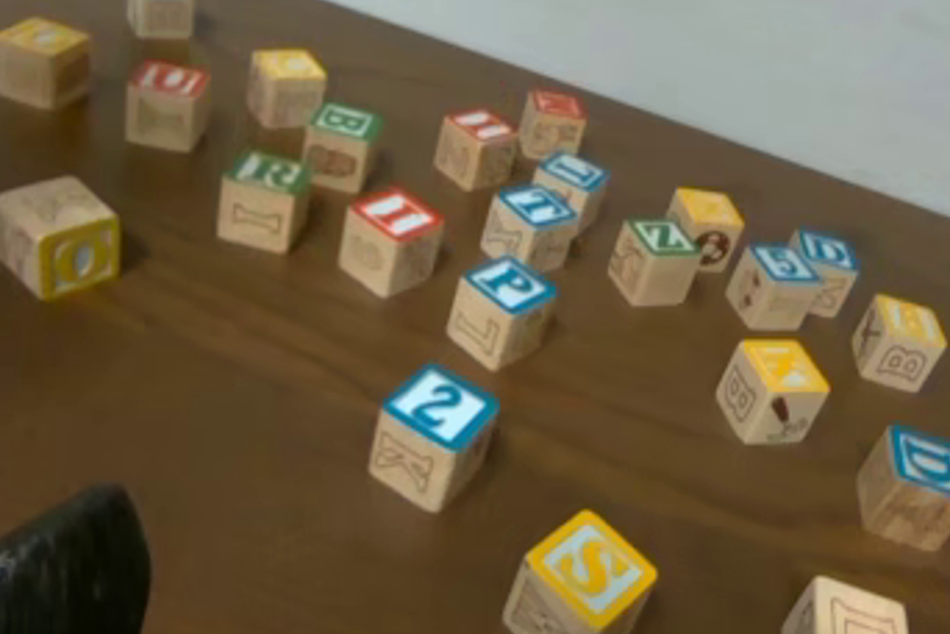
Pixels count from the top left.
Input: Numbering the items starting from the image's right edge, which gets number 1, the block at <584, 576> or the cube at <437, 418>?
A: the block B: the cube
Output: A
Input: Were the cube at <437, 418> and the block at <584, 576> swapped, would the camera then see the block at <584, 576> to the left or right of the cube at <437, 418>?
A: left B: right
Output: A
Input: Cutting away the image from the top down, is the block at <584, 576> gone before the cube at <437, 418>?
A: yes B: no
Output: B
